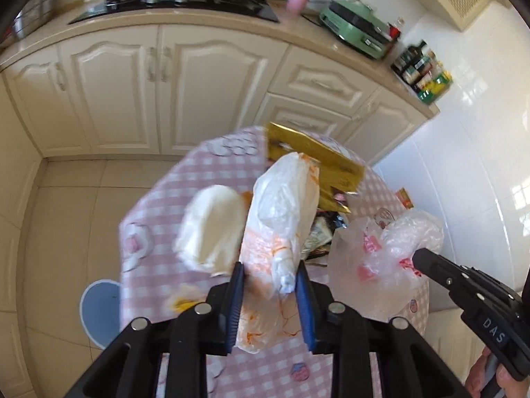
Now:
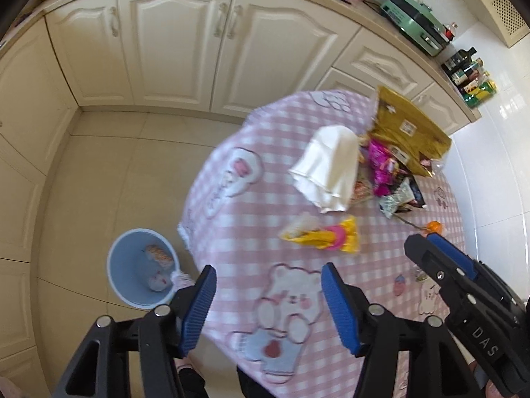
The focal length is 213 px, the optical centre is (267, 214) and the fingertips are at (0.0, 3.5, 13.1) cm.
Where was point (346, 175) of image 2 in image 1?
[227, 239]
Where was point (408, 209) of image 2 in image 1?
[325, 251]
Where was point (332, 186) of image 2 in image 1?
[205, 257]
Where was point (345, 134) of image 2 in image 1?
[220, 197]
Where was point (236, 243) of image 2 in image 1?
[135, 311]
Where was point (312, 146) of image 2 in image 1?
[187, 217]
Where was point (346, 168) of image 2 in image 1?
[227, 231]
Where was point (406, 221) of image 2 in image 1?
[320, 264]
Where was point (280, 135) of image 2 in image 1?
[170, 202]
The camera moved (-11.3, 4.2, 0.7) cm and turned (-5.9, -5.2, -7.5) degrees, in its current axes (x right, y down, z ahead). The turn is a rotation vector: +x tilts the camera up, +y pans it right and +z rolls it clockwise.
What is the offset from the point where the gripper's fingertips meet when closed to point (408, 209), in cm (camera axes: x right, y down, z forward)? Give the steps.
Match in image 1: (325, 251)
Lens distortion: too large to triangulate
Depth ≈ 27.6 cm
Right of the camera ≈ 21.6 cm
Down from the camera ≈ -0.7 cm
From the fingertips = (right, down, depth) - fingertips = (21.6, -0.7, 27.6) - (0.0, 3.5, 13.1) = (21.6, -4.2, 14.5) cm
Between the fingers? no
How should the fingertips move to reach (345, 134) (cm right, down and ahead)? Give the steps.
Match in image 1: (220, 197)
Lens distortion: too large to triangulate
Depth ≈ 21.7 cm
Right of the camera ≈ 8.7 cm
Down from the camera ≈ -8.9 cm
From the fingertips = (right, down, depth) - fingertips = (8.7, -8.9, 21.7) - (0.0, 3.5, 13.1) = (8.7, -12.4, 8.6) cm
Between the fingers? no
